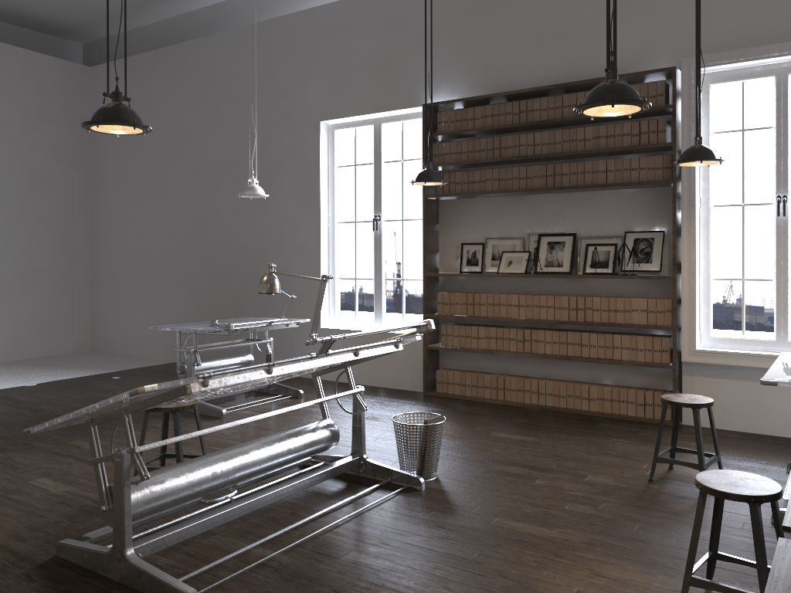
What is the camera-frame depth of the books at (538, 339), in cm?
654.5
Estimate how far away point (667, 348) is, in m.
5.851
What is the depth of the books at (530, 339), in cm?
658.2
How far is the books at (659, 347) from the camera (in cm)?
592.8
